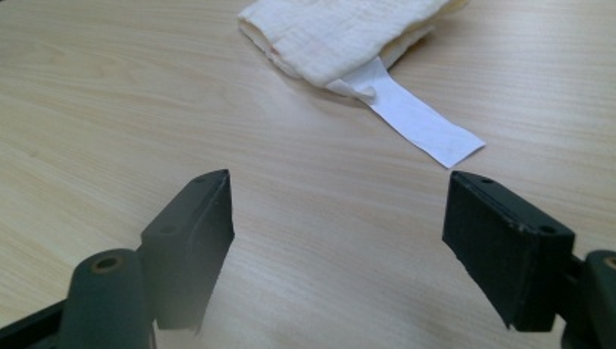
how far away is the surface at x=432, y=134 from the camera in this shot 18.3 centimeters
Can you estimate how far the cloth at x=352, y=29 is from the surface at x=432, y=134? 10.7 centimeters
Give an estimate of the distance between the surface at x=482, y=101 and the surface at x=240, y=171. 14.9 centimeters
